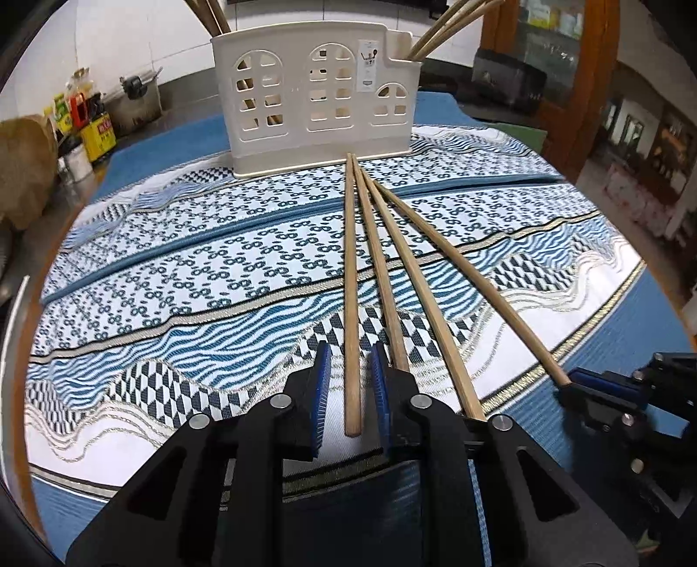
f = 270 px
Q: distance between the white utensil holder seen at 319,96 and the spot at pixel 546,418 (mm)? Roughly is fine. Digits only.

282

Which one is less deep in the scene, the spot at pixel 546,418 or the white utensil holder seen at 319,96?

spot at pixel 546,418

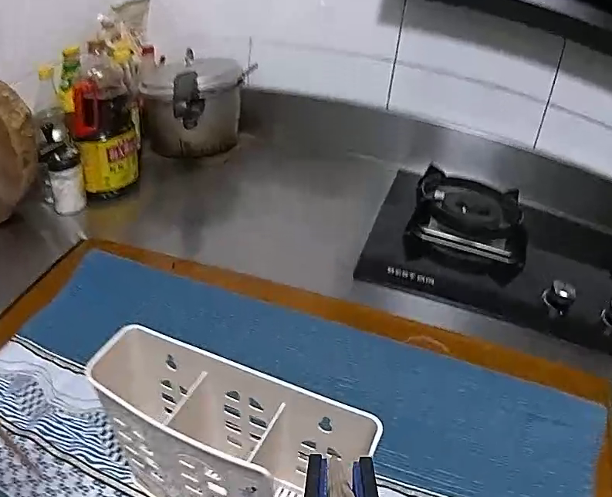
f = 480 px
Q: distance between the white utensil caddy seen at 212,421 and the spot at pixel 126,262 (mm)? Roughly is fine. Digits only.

329

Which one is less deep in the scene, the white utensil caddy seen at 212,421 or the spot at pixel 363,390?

white utensil caddy seen at 212,421

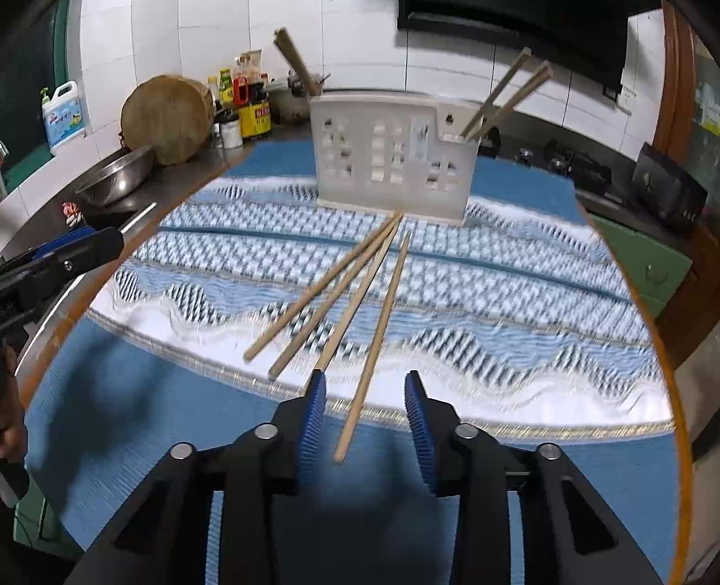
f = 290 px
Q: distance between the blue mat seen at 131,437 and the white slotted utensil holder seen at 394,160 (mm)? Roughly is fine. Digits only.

361

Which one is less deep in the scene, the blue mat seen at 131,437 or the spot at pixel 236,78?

blue mat seen at 131,437

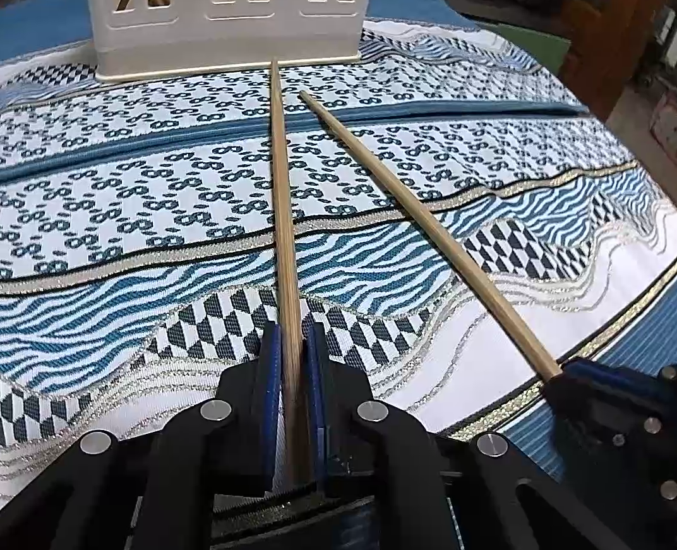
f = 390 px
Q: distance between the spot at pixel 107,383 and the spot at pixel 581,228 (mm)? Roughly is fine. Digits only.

246

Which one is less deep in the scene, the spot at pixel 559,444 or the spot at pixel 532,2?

spot at pixel 559,444

